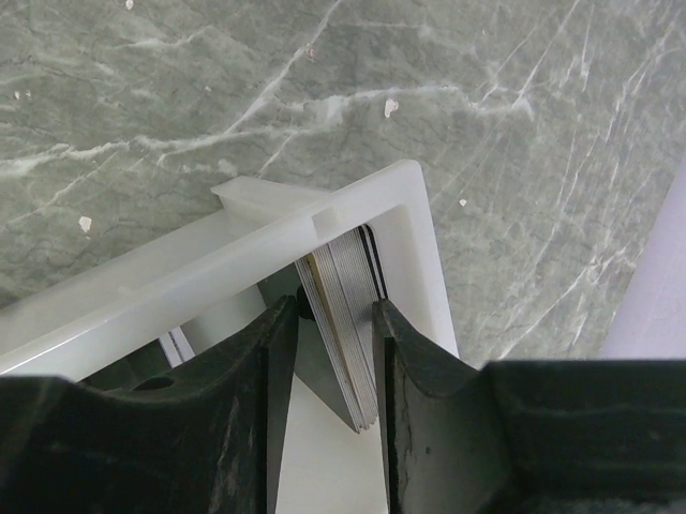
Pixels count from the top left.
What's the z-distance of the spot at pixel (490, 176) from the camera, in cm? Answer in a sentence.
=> The estimated depth of the spot at pixel (490, 176) from the camera is 25.9 cm.
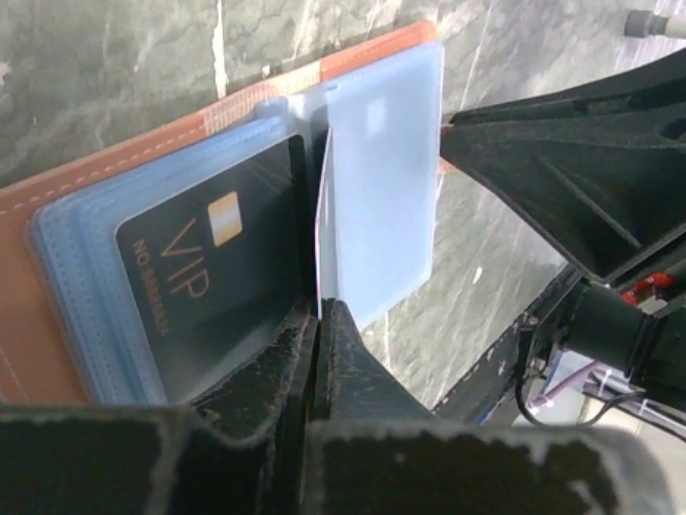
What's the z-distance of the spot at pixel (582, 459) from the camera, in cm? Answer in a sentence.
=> The estimated depth of the spot at pixel (582, 459) from the camera is 3.3 cm.
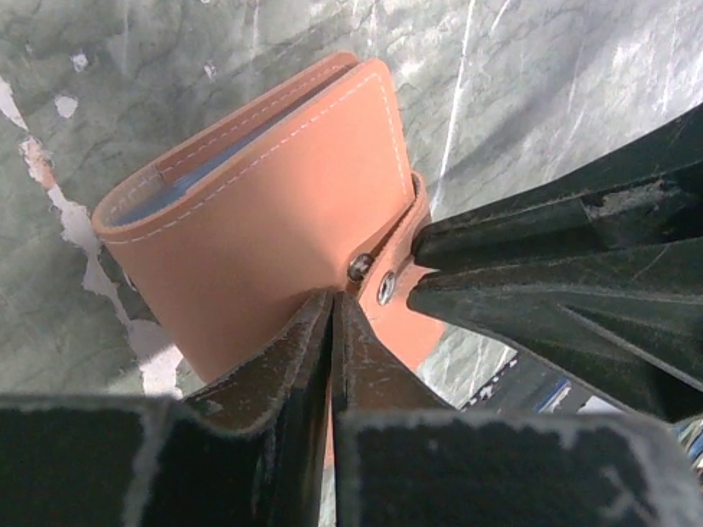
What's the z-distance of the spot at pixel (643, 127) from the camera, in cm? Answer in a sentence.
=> The estimated depth of the spot at pixel (643, 127) from the camera is 29.1 cm.
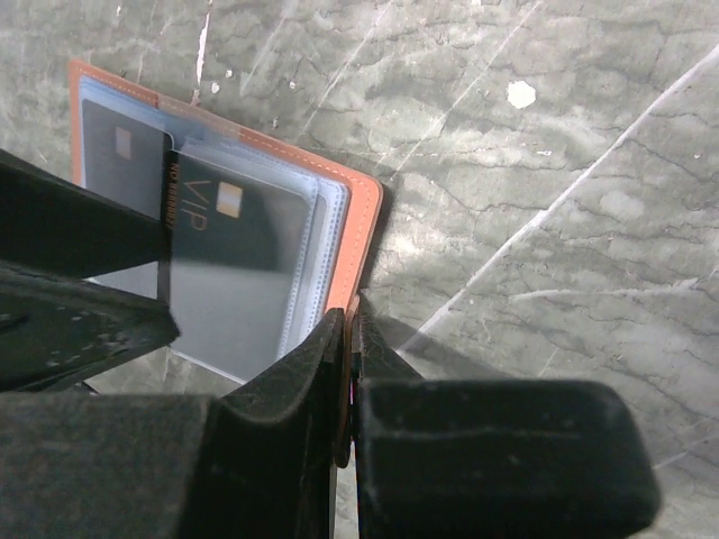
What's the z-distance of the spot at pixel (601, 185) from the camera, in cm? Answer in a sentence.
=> The estimated depth of the spot at pixel (601, 185) from the camera is 11.6 cm.
